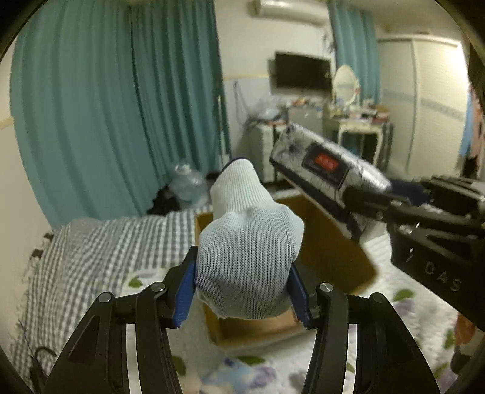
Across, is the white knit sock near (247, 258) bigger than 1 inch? Yes
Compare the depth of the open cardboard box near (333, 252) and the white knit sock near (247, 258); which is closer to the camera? white knit sock
